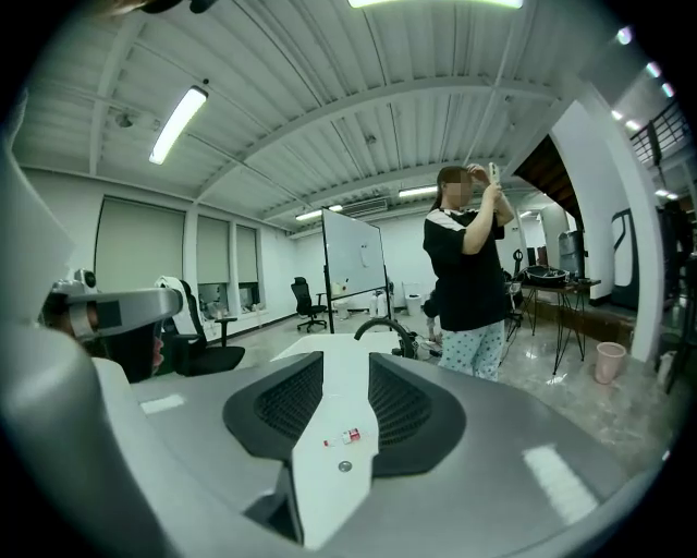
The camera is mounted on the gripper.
How much extra depth does pixel 228,206 have over pixel 218,359? Roughly is fine.
1.8 metres
6 metres: is pixel 396,190 farther than that from the camera?
no
What depth does the camera see pixel 437,164 at? Roughly is fine.
2.4 metres
